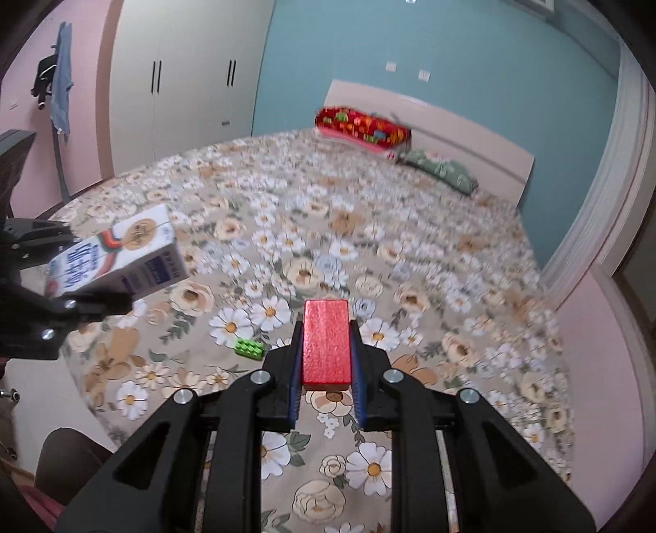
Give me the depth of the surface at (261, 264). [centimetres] 53.1 centimetres
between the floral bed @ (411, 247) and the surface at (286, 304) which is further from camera the floral bed @ (411, 247)
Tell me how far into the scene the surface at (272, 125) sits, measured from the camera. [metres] 2.276 metres
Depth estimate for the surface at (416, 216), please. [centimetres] 91.5 centimetres
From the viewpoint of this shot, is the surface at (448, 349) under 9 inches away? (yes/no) no
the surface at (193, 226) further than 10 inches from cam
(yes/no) yes
